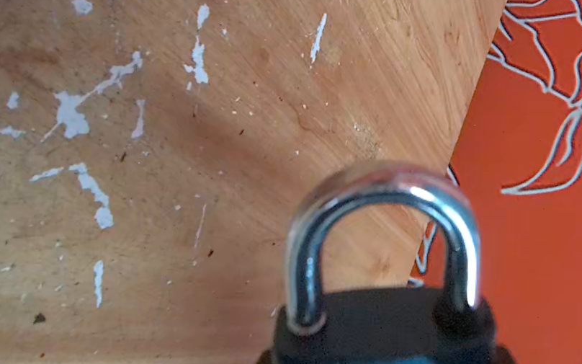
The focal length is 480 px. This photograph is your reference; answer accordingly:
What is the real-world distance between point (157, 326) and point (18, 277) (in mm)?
79

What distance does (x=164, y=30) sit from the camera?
195 mm

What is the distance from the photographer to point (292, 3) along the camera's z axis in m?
0.252

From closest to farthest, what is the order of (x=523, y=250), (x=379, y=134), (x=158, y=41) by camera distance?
(x=158, y=41) < (x=379, y=134) < (x=523, y=250)

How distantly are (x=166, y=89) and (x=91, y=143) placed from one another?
0.034 m

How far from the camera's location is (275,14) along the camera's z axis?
0.799 ft

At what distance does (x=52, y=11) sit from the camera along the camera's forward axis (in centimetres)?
16.1

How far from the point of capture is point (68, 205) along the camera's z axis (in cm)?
19.1

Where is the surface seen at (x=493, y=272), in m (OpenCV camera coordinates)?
(0.268, 0.109, 0.626)

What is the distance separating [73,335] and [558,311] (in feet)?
1.827

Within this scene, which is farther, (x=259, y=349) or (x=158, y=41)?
(x=259, y=349)

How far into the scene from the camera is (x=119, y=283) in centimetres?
22.4

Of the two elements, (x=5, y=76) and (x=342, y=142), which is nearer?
(x=5, y=76)

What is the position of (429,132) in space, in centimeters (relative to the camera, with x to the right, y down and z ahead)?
(15.1, -5.0, 50.6)

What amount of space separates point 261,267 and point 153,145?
122 millimetres

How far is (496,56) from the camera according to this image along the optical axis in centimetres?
69.6

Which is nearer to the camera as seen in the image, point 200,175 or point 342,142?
point 200,175

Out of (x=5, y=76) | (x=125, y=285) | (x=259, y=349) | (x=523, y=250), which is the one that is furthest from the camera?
(x=523, y=250)

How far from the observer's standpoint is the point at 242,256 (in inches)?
11.42

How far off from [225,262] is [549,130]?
542 mm

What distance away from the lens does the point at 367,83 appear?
0.351m

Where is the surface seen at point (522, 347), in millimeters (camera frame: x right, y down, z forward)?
(285, 188, 590)
